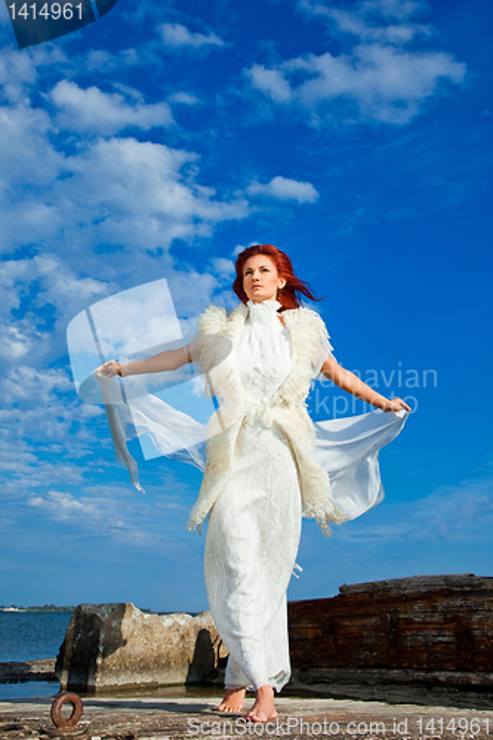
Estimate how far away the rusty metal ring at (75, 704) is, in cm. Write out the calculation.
Edges: (66, 691), (66, 728)
Real span: about 13.3 cm
Span in pixels = 728 - 691 = 37 px
Focal length: about 540 px
Distance from the camera = focal length * real span / span in pixels = 540 * 13.3 / 37 = 194.1 cm
